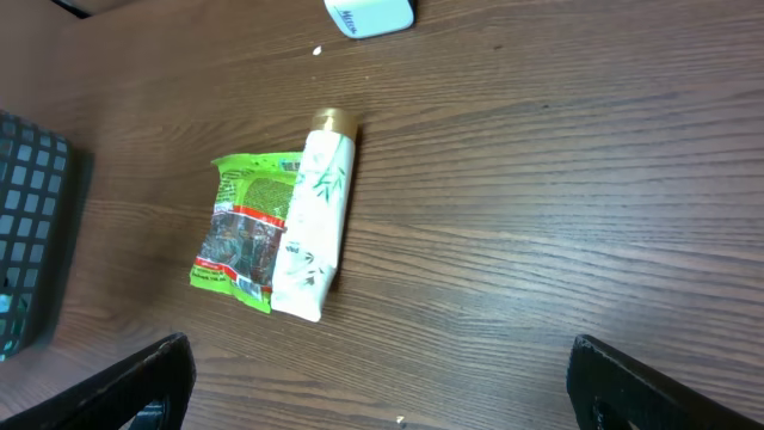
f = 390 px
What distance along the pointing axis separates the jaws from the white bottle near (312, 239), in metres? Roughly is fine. 0.25 metres
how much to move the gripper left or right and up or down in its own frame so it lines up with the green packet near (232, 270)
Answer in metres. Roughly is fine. 0.16 metres to the left, 0.16 metres down
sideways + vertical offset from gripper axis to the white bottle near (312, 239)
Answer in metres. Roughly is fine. 0.06 metres to the left, 0.10 metres down
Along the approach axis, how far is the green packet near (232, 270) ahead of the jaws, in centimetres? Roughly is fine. 28 centimetres
